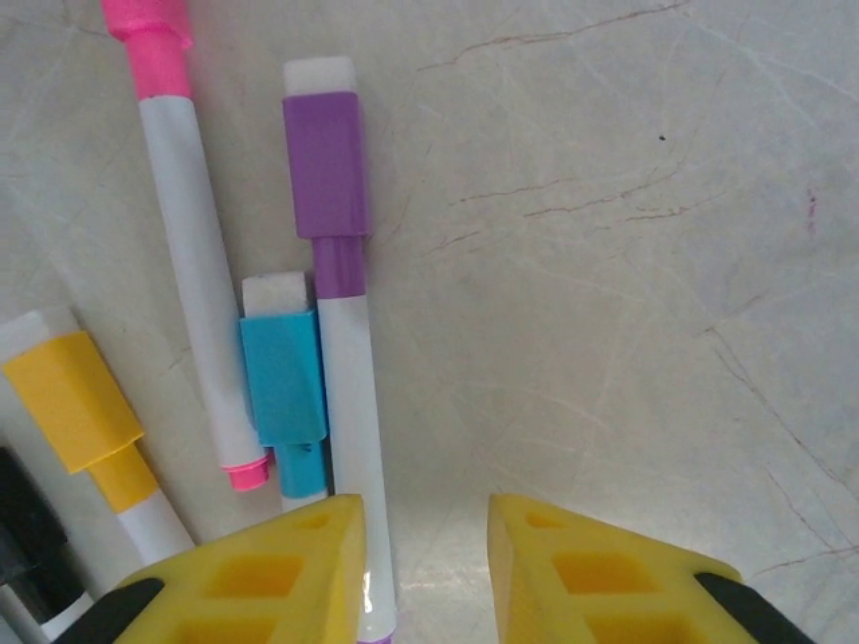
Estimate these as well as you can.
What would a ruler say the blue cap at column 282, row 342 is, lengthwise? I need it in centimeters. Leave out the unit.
3.4

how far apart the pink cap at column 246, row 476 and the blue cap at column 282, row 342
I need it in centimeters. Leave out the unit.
2.8

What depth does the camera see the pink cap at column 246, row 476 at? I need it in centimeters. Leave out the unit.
10.1

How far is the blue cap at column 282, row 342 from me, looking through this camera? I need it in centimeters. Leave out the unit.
9.4

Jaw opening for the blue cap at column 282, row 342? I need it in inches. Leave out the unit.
0.5

